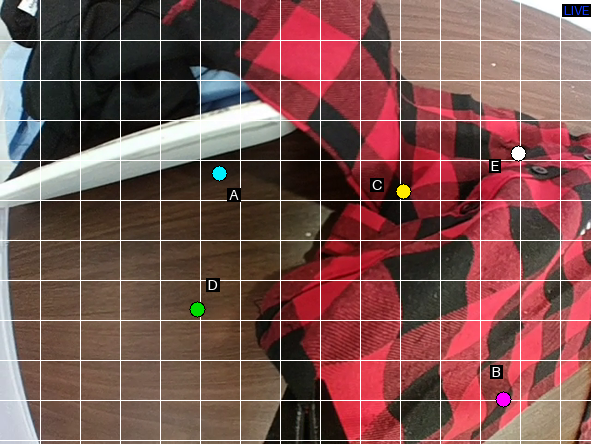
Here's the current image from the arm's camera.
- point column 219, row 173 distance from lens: 217 mm
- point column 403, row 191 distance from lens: 210 mm
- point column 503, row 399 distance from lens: 187 mm
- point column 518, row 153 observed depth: 220 mm
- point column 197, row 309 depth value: 202 mm
